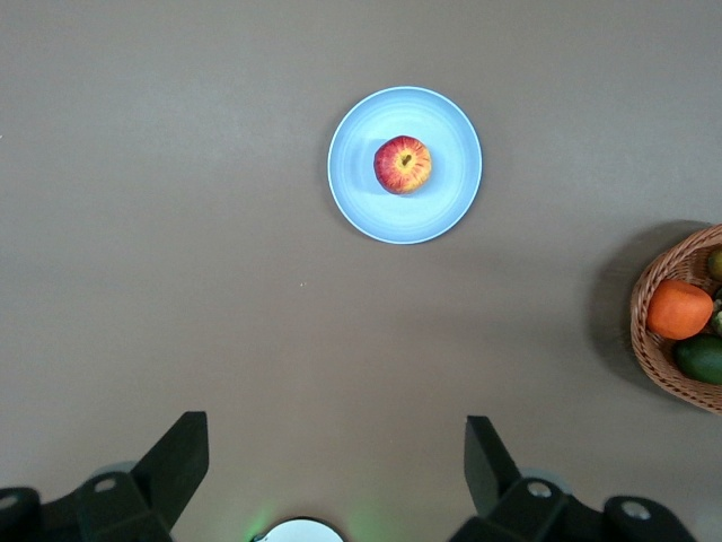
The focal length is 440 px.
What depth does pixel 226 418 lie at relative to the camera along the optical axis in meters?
0.67

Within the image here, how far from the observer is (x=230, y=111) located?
579 millimetres

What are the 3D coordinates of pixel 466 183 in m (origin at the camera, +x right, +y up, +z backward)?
(0.134, 0.121, -0.575)

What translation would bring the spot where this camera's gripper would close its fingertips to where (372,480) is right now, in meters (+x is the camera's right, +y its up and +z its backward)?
(0.023, -0.261, -0.525)

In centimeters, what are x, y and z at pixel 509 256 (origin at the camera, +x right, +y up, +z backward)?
(20.3, 2.7, -61.2)

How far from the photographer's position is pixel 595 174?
23.09 inches

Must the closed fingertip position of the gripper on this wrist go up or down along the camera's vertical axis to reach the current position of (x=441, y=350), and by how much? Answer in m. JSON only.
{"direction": "down", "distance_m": 0.047}

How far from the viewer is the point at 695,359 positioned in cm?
57.8

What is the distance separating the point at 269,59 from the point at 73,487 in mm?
729

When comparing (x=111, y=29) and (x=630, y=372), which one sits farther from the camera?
(x=630, y=372)

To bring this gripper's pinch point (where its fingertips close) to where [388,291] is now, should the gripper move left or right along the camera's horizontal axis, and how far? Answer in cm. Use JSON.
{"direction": "right", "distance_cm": 4.5}

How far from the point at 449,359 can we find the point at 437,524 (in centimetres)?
28.6

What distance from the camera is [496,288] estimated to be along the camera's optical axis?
62.2 centimetres

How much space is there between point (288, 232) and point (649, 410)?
0.60 metres

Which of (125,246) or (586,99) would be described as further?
(125,246)

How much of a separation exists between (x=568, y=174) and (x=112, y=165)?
622mm

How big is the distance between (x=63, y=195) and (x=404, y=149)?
1.570ft

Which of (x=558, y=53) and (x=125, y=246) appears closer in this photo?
(x=558, y=53)

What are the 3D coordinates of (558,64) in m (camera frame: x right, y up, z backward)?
(0.251, 0.272, -0.559)

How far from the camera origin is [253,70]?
0.57 meters

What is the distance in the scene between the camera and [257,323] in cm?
64.0

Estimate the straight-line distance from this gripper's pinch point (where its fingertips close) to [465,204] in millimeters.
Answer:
465

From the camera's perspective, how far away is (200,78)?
572mm

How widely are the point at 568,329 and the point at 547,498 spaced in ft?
1.93

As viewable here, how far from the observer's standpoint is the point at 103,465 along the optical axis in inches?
27.39
